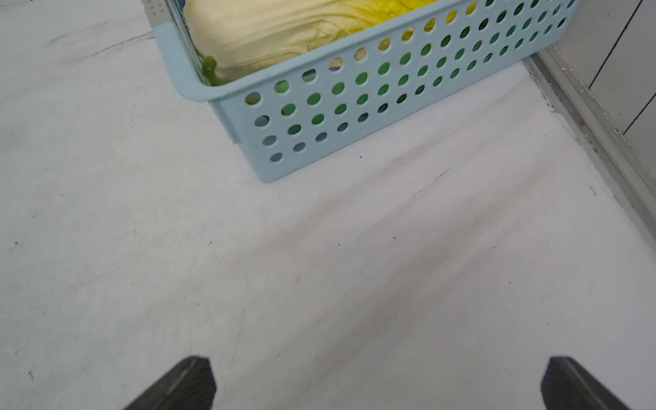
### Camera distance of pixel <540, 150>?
~21.7 centimetres

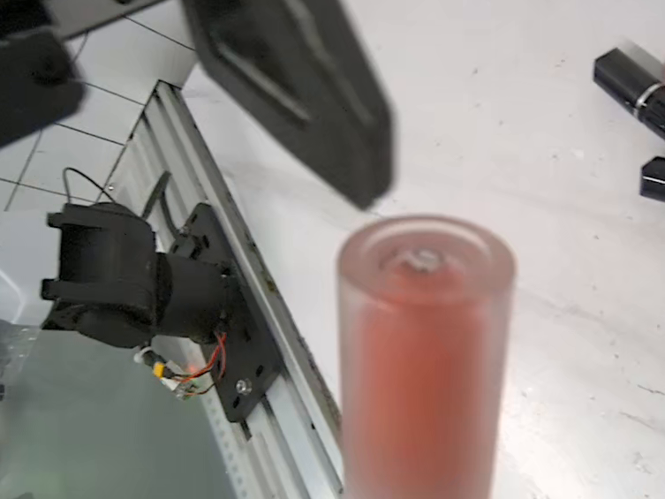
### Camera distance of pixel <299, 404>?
~45.8 centimetres

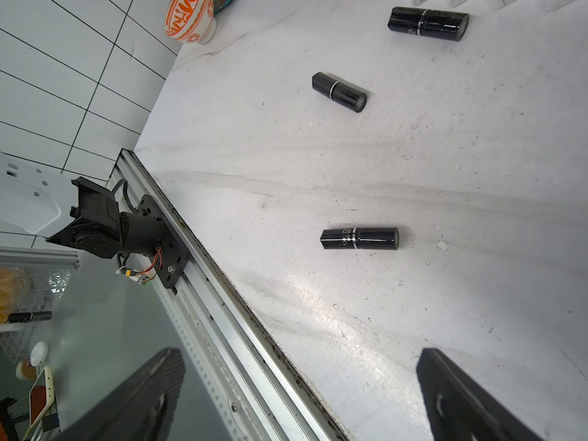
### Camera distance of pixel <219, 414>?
~31.4 centimetres

